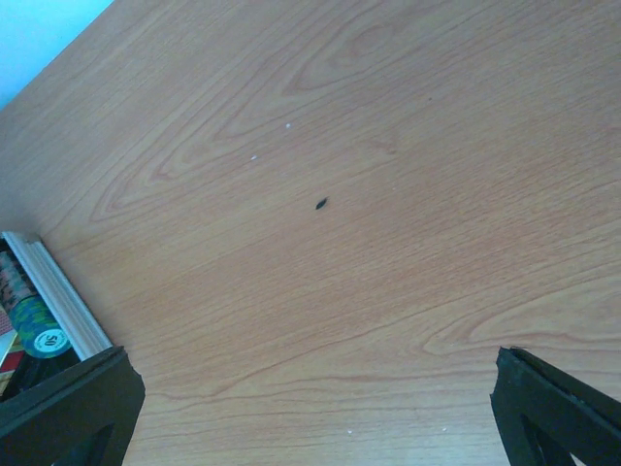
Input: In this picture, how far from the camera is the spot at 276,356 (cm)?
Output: 26.7
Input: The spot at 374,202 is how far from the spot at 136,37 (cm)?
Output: 28.8
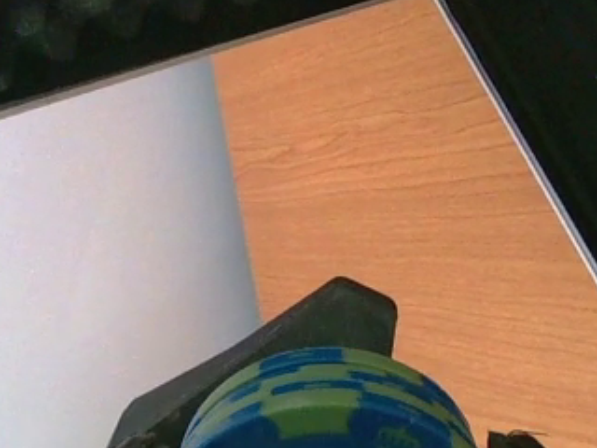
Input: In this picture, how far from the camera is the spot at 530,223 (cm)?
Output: 34.8
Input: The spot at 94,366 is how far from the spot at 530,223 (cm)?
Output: 39.2
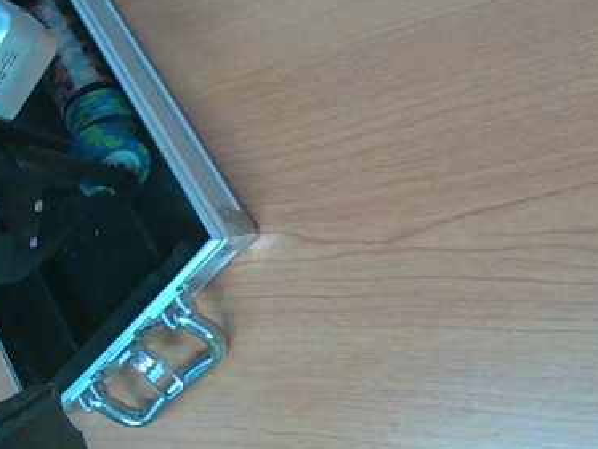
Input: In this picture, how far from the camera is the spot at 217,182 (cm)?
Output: 34.6
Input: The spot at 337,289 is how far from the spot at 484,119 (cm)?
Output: 11.2
